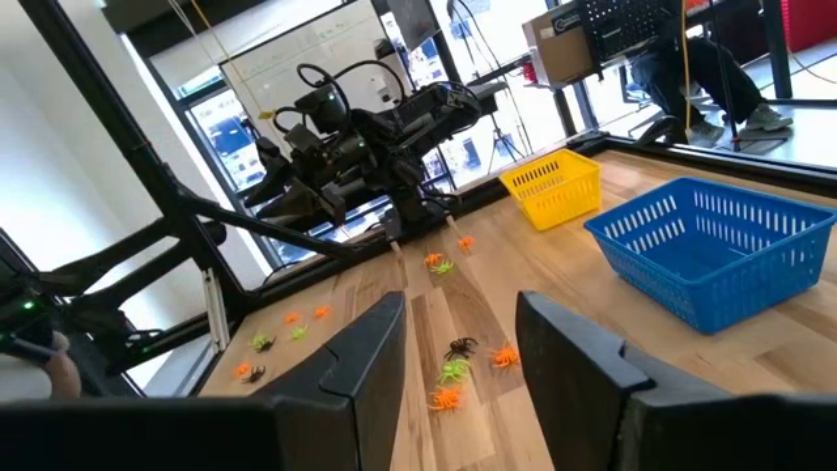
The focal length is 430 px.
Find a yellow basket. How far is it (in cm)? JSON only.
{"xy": [570, 182], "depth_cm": 54.3}
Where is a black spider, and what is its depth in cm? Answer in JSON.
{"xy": [461, 346], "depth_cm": 42.2}
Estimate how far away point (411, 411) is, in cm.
36.9
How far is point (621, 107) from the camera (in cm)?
334.0
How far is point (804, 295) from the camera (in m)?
0.30
